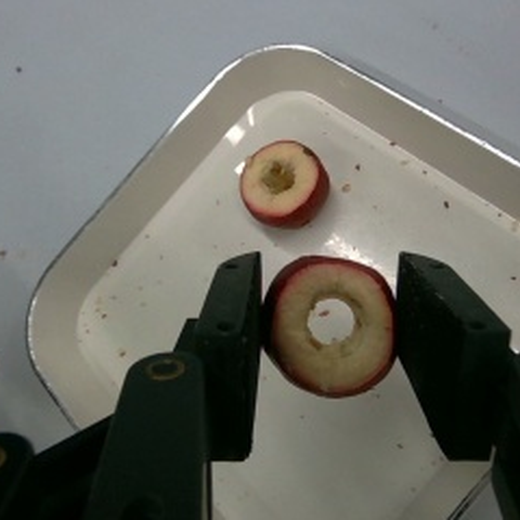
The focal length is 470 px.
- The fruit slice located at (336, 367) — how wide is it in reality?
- Approximately 2.1 centimetres
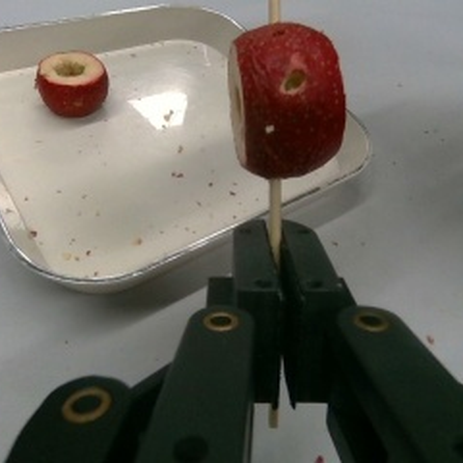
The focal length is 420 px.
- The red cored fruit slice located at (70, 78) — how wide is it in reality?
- Approximately 2.8 centimetres
